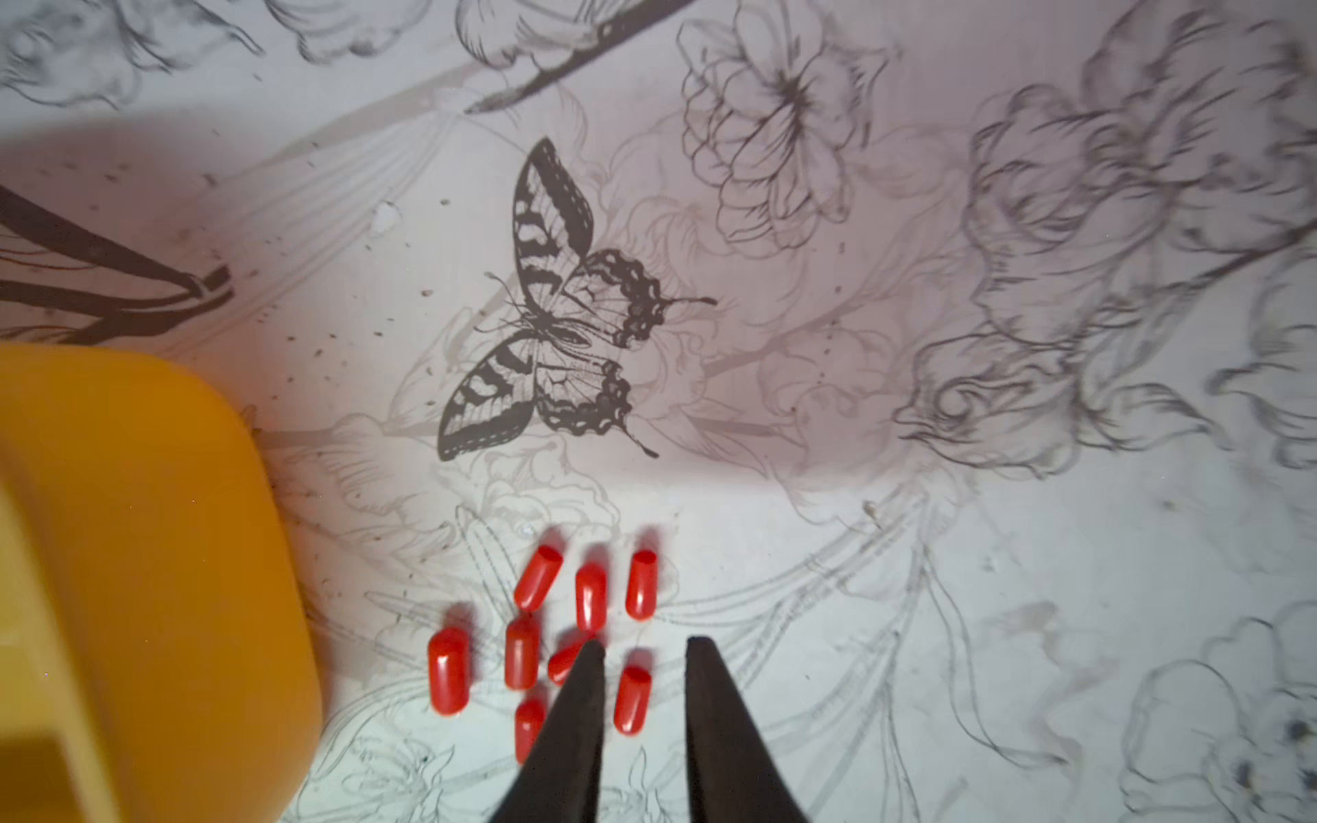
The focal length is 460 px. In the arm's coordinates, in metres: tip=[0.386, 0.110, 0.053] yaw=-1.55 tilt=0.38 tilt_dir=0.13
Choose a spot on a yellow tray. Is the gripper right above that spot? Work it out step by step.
Yellow tray: pixel (162, 690)
Going straight down, the gripper lands at: (656, 573)
Error right in the image ≈ -0.101 m
Error up in the image ≈ -0.005 m
Image right, in the arm's axes = (cos(yaw), sin(yaw)) = (cos(-1.55), sin(-1.55)) = (0.021, -1.000)
Image up, in the arm's axes = (-sin(yaw), cos(yaw)) = (1.000, 0.021)
Move = error right * image right + error up * image up = -0.101 * (0.021, -1.000) + (-0.005) * (1.000, 0.021) = (-0.007, 0.101) m
Target = tip + move = (0.386, 0.110) + (-0.007, 0.101) = (0.379, 0.211) m
Distance to move = sqrt((-0.007)^2 + 0.101^2) = 0.101 m
Lined up (within 0.02 m)? 0.101 >= 0.02, so no
